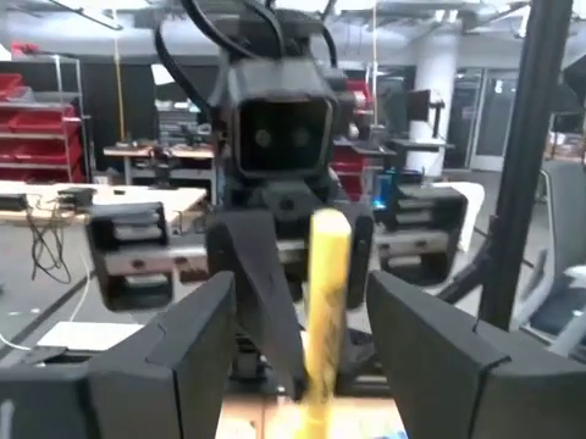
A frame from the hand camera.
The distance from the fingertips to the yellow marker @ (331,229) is 2.1 centimetres.
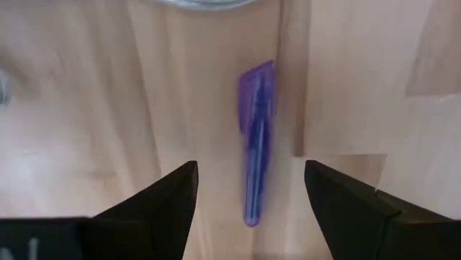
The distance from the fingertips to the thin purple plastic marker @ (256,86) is 4.0 centimetres.
